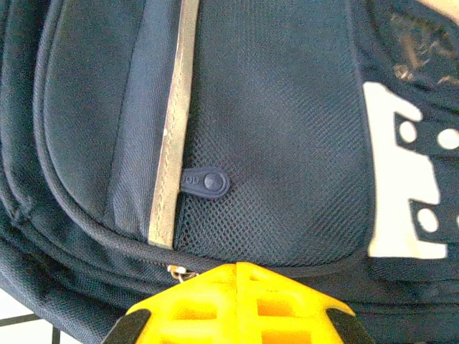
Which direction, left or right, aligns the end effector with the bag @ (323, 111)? right
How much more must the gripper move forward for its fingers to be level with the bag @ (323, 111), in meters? 0.083
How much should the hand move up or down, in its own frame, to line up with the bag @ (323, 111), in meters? up 0.035
